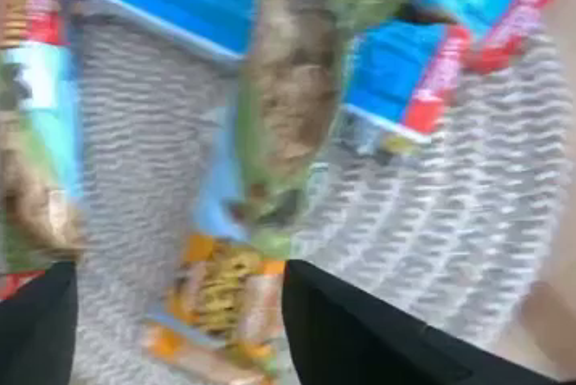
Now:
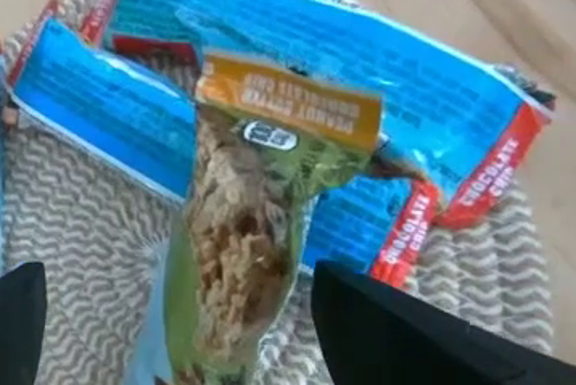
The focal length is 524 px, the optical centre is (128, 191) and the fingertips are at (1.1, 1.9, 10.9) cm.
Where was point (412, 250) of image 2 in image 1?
[445, 89]
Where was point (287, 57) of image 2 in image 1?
out of view
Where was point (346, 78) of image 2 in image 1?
out of view
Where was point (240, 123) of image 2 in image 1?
out of view
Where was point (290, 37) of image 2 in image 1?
out of view
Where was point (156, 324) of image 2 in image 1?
[222, 158]
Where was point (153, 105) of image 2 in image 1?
out of view
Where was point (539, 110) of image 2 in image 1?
out of view
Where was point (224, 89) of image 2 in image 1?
out of view
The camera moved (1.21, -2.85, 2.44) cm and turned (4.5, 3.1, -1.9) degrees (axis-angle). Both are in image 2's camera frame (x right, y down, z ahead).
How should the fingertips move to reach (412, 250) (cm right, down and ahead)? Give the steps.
Same point in image 1: (445, 89)
Lens distortion: small
With the camera's turn undone = (445, 89) rotated by (-4.5, -3.1, 1.9) degrees = (407, 143)
Disparity in y = 143 - 250 = -107 px
Pixels from centre = 143 - 191 = -48 px
Depth = (focal length × move down - pixels from centre × move ahead) / disparity = (524 × (-2.85) - (-48) × 2.44) / (-107) = (-1493.4 - (-117.12)) / (-107) = -1376.28 / (-107) = 12.9 cm
Right of the camera = (x - centre x) × depth / focal length = (412 - 128) × 12.9 / 524 = 7.0 cm
Down from the camera = (y - centre y) × depth / focal length = (250 - 191) × 12.9 / 524 = 1.5 cm
Offset = (right, down, depth) - fingertips = (7.0, 1.5, 12.9) - (1.1, 1.9, 10.9) = (5.9, -0.4, 2.0) cm
Would closing now pinch that exact spot? no
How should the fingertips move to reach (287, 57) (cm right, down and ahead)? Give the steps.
Same point in image 1: out of view, so can't triangulate
Depth ≈ 13.0 cm
Right of the camera = (x - centre x) × depth / focal length = (287 - 128) × 13.0 / 524 = 3.9 cm
Down from the camera = (y - centre y) × depth / focal length = (57 - 191) × 13.0 / 524 = -3.3 cm
Offset = (right, down, depth) - fingertips = (3.9, -3.3, 13.0) - (1.1, 1.9, 10.9) = (2.8, -5.2, 2.1) cm
Would closing now pinch that exact spot? no
